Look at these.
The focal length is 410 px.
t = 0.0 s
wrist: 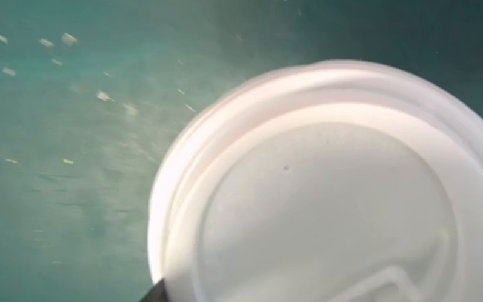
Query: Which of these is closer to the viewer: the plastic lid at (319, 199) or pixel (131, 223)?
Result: the plastic lid at (319, 199)
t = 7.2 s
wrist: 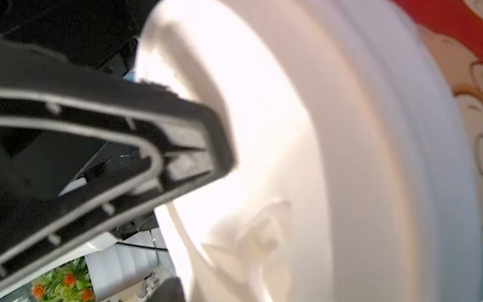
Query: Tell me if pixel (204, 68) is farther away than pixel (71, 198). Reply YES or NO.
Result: NO
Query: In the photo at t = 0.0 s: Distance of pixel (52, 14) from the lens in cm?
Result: 23.1 centimetres
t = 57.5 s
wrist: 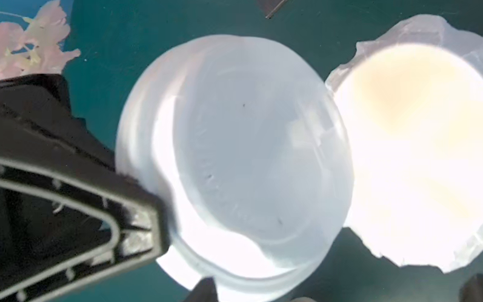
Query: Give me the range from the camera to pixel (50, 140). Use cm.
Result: 13.9 centimetres
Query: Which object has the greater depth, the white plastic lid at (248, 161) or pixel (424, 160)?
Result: pixel (424, 160)
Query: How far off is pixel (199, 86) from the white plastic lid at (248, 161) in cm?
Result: 2.6 centimetres
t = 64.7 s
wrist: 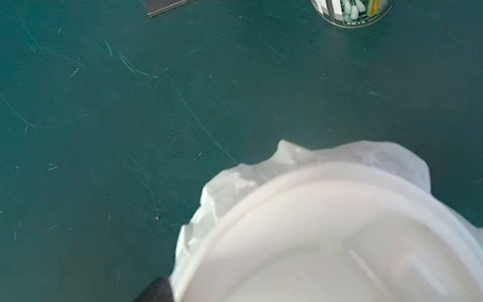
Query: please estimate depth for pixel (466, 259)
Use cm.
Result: 8.4 centimetres
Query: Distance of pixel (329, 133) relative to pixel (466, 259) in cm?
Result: 22.0 centimetres
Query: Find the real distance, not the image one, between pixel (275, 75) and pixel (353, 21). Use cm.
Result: 7.3 centimetres
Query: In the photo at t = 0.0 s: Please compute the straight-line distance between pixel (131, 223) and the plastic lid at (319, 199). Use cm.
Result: 18.0 centimetres
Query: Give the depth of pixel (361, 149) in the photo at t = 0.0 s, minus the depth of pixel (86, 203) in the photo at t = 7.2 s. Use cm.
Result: -2.5 centimetres
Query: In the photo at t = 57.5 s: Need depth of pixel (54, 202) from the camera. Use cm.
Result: 14.3 centimetres
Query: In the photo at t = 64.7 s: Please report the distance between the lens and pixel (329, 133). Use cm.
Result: 30.1 centimetres
